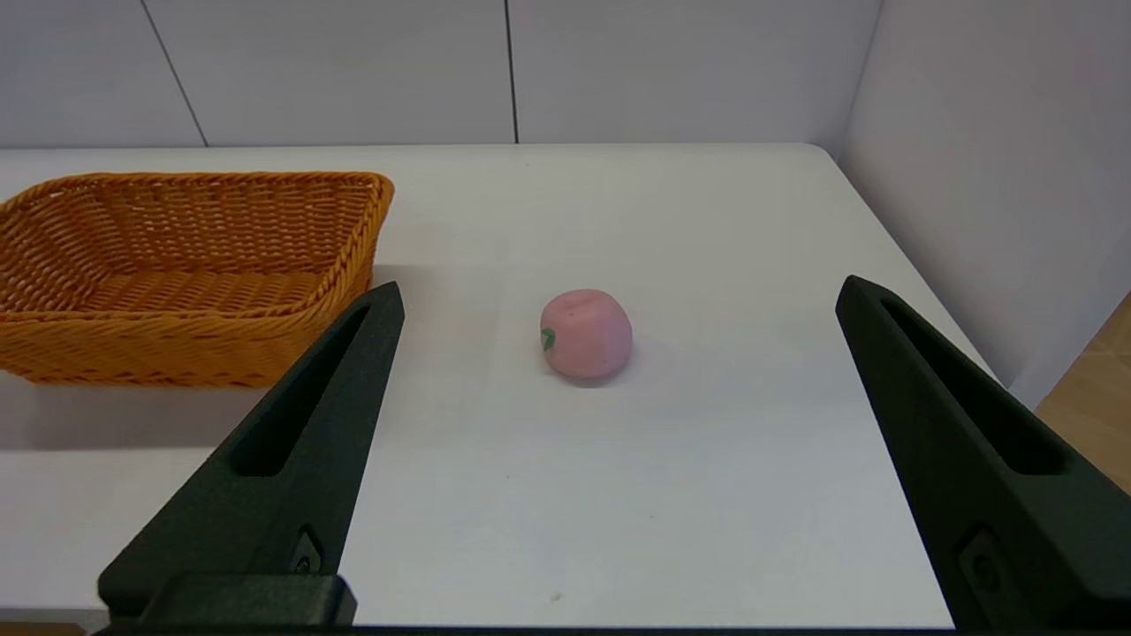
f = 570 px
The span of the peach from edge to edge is 62 millimeters.
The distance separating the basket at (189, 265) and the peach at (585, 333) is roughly 368 millimeters.
